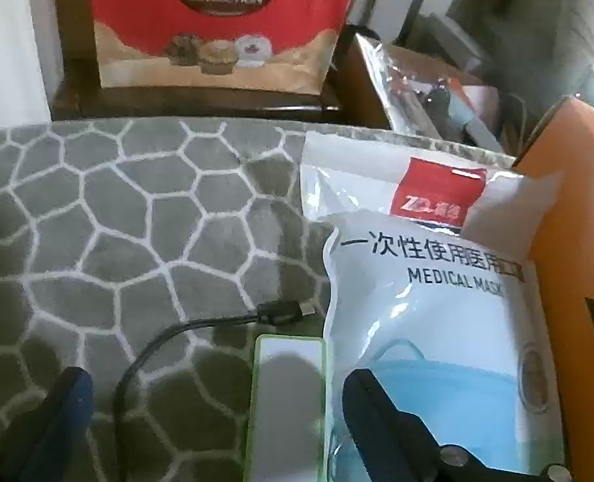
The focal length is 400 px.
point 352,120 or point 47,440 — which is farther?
point 352,120

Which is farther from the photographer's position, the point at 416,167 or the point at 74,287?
the point at 416,167

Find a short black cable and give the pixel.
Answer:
(138,359)

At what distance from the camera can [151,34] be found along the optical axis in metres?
0.443

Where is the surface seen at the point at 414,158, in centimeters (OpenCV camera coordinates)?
(5.5, -3.8, 17.9)

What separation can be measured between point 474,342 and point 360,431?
8.5cm

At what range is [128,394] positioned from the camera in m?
0.133

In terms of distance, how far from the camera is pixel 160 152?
0.660 ft

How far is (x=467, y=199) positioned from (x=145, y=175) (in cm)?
16.5

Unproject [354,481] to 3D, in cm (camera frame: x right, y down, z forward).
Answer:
(2.3, 8.0, 12.0)

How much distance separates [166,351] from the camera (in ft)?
0.480

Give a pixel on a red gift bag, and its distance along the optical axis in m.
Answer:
(220,5), 0.434 m

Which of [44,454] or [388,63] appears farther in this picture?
[388,63]

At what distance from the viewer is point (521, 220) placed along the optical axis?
0.686ft

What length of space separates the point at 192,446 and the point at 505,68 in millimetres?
929

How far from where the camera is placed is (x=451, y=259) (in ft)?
0.578

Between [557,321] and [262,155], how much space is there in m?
0.191

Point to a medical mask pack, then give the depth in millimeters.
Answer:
[422,318], 156 millimeters

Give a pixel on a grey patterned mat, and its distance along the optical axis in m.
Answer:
[63,253], 0.156 m

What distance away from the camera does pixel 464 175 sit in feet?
0.616

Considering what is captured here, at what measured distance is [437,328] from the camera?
0.155m
